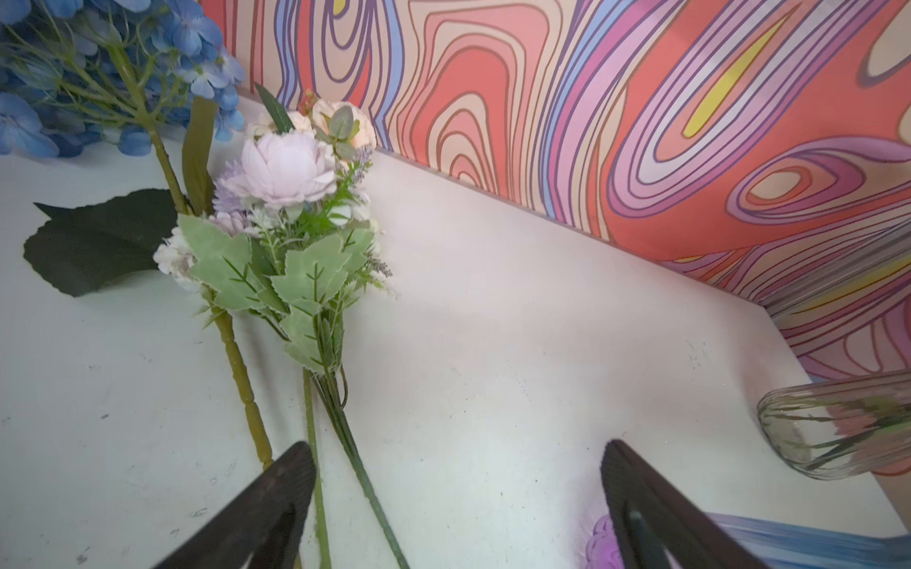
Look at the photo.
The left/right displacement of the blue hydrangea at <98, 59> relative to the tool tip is 11.2 in left.
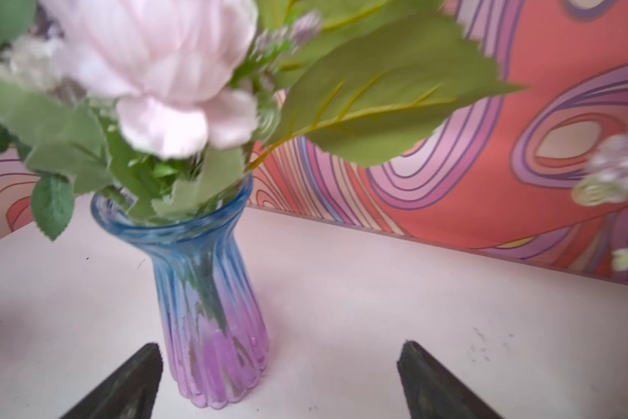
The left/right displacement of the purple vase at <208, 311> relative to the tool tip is 2.2 in left.
